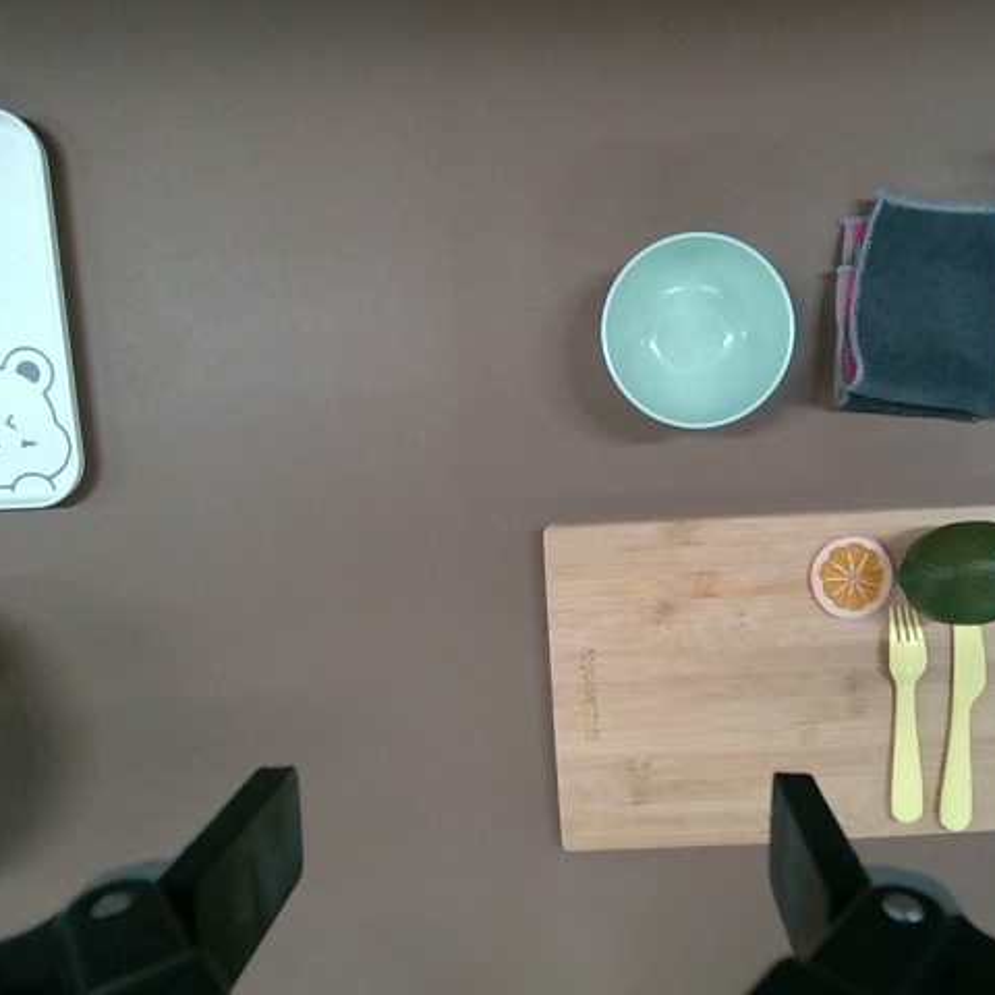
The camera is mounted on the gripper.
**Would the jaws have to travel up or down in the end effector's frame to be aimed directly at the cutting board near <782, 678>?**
Shift down.

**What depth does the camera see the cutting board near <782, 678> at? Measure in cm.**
Its depth is about 56.5 cm.

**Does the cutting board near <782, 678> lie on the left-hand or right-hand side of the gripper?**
From what I can see, right.

